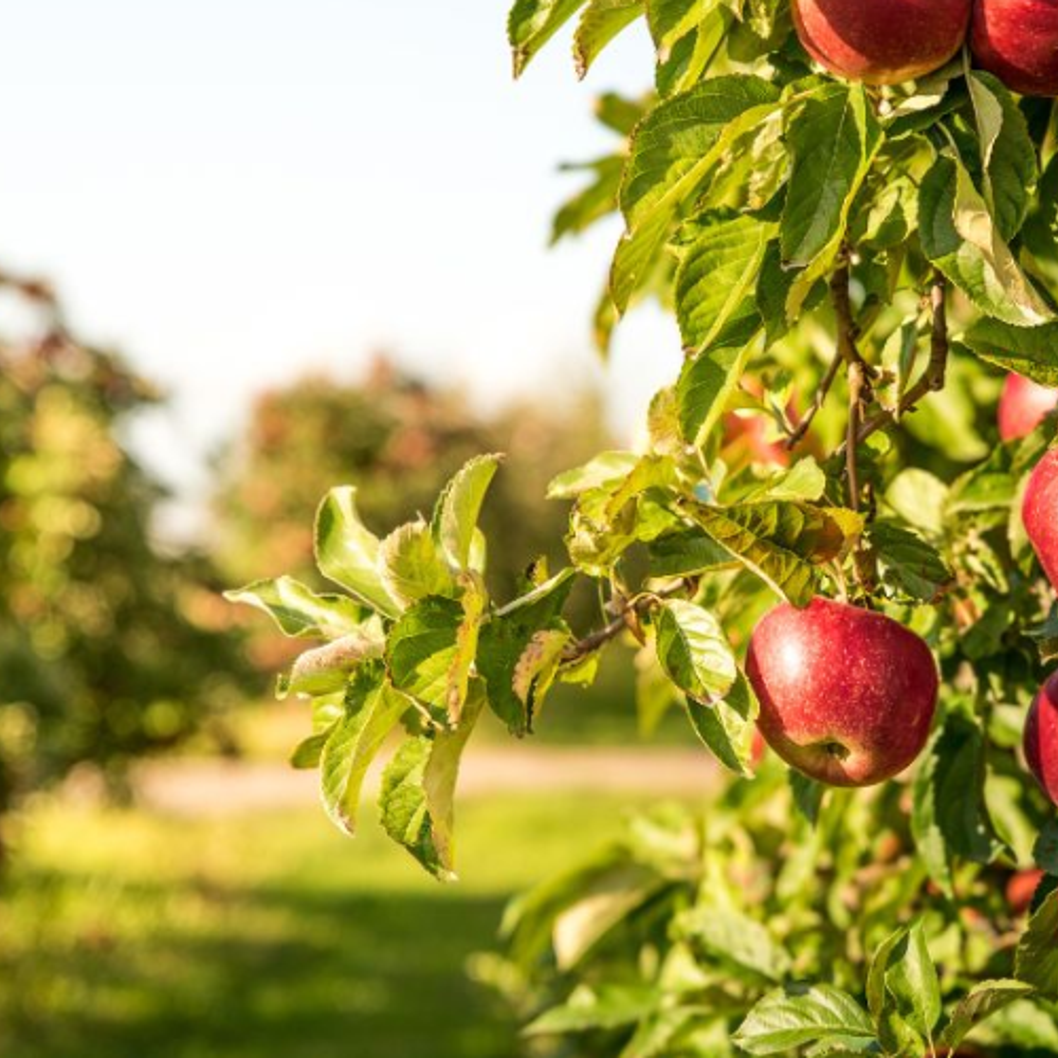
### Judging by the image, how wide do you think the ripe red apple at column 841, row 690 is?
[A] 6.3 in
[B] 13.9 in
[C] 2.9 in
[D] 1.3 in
C

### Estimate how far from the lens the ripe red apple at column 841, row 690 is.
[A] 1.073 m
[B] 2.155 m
A

